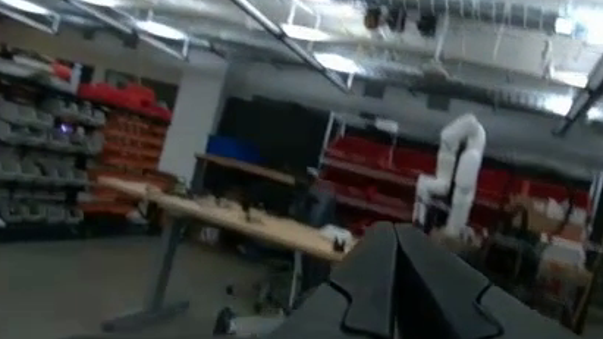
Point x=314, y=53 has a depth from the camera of 18.3 ft.
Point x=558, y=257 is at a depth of 7.4 ft.
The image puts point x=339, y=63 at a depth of 18.1 ft.
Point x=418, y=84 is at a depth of 17.3 ft.
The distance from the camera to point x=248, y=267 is 15.7 ft.
